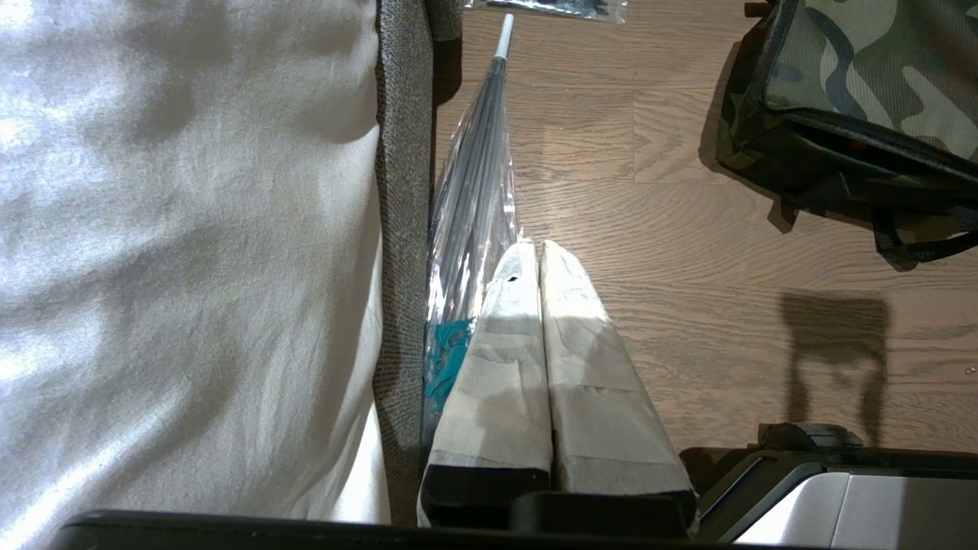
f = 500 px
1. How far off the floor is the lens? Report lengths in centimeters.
63.2 cm
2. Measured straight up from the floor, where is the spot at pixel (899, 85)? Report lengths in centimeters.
17.0 cm
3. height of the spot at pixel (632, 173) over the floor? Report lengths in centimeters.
0.0 cm
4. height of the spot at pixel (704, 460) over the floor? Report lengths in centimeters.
0.0 cm
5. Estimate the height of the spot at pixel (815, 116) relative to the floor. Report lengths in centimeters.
16.0 cm
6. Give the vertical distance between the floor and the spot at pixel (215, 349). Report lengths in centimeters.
48.7 cm
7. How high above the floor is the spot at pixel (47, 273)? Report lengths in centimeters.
53.6 cm
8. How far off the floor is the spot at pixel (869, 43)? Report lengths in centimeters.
17.2 cm
